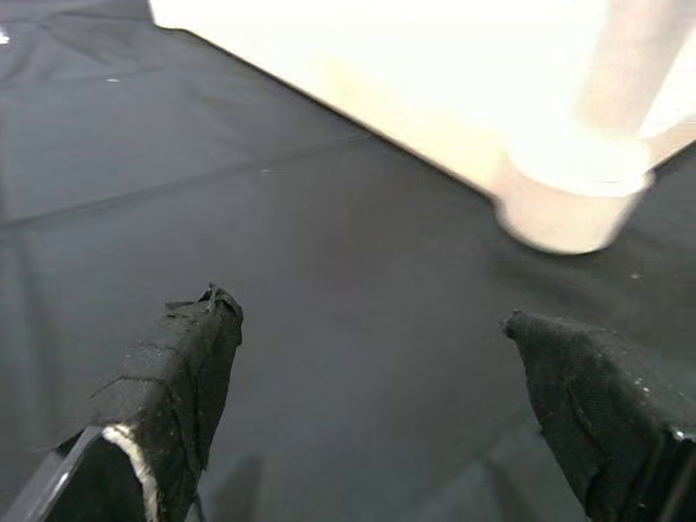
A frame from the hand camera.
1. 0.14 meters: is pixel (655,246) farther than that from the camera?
yep
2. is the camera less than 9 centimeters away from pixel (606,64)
nope
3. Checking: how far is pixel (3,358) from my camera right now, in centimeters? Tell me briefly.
From the lens, pixel (3,358) is about 17.5 centimeters away.
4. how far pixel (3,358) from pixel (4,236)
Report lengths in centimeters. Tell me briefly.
Measured in 3D, the distance from pixel (3,358) to pixel (4,236) is 8.4 centimeters.
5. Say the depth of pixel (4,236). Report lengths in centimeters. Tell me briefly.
In camera coordinates, pixel (4,236) has a depth of 22.8 centimeters.
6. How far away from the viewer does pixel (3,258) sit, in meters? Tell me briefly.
Pixel (3,258) appears at a camera distance of 0.217 meters.
